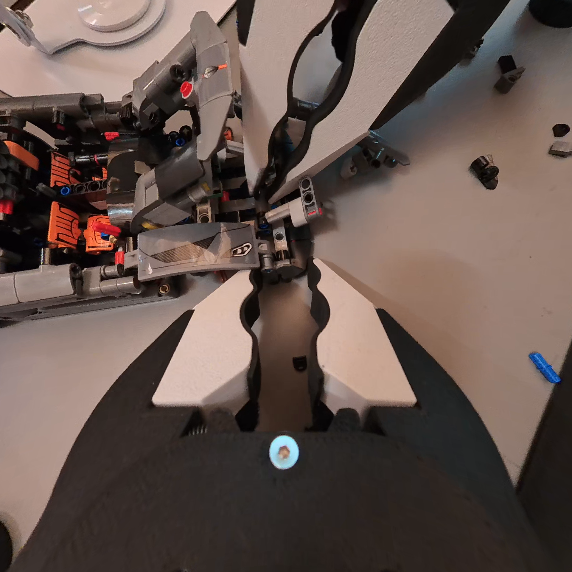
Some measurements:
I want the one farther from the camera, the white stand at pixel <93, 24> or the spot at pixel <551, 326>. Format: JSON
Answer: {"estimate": "white stand at pixel <93, 24>"}
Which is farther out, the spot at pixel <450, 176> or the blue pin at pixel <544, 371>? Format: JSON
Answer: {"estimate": "spot at pixel <450, 176>"}
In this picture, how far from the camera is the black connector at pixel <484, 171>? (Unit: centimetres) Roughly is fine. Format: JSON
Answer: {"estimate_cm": 16}
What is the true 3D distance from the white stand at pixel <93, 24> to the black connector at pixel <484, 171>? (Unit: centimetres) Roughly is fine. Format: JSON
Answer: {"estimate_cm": 32}
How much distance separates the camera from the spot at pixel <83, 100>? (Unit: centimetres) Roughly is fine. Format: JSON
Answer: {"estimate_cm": 14}
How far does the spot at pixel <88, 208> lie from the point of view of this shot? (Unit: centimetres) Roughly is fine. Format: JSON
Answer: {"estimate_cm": 14}
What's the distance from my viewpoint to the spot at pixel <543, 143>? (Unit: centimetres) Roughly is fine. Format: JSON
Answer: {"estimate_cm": 16}
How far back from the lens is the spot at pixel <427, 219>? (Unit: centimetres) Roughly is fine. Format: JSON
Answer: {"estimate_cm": 16}
